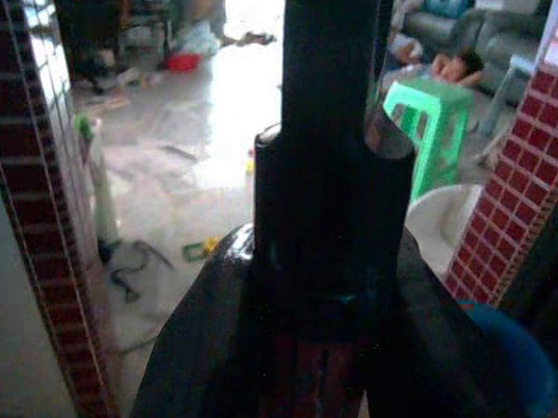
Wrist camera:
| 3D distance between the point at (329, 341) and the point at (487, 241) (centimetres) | 106.8 |
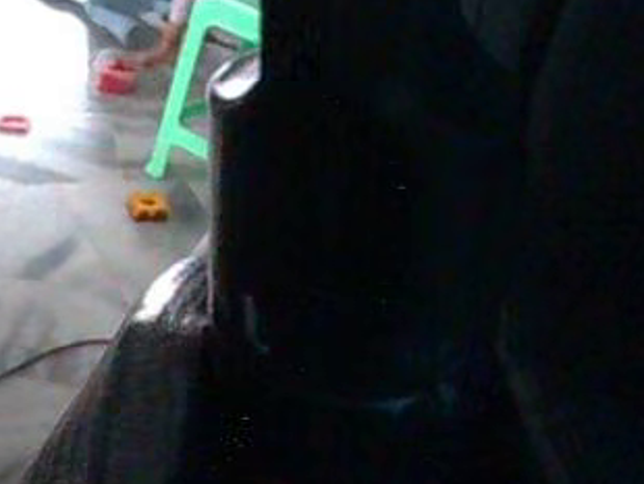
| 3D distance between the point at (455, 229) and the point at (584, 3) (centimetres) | 75.5 |
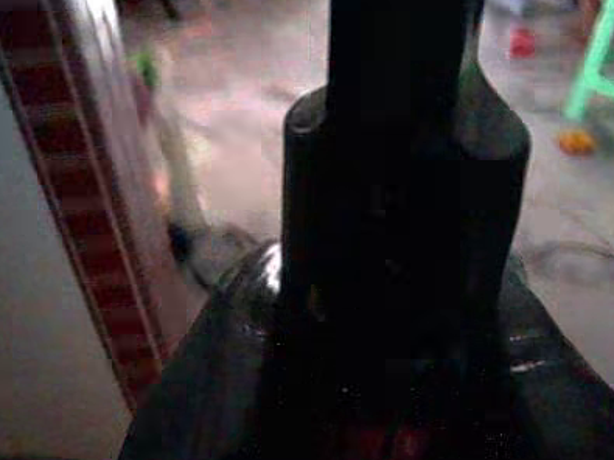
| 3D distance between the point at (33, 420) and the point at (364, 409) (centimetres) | 89.3 |
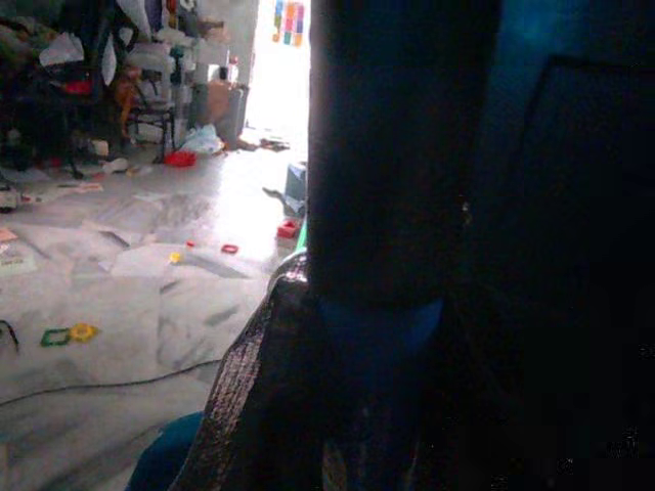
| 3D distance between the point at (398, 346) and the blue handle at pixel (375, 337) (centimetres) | 0.4 |
